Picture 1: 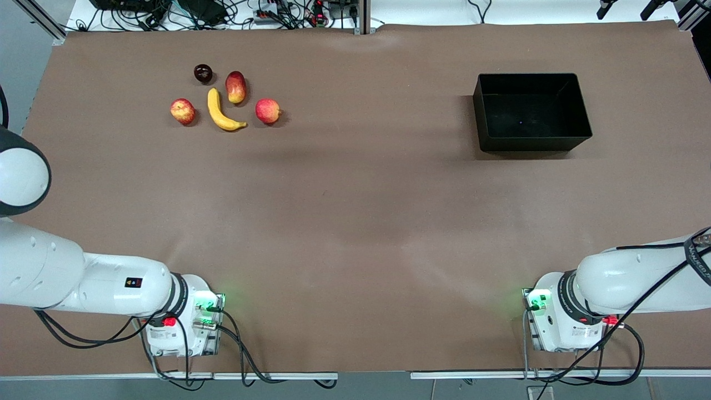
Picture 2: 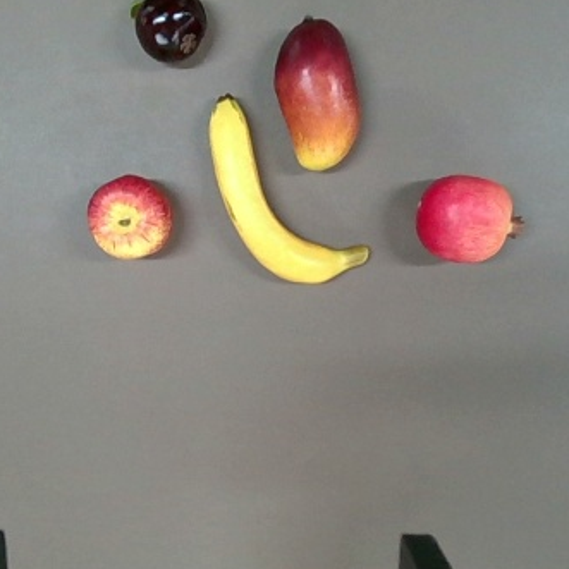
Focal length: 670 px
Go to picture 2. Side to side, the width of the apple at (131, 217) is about 7.2 cm.
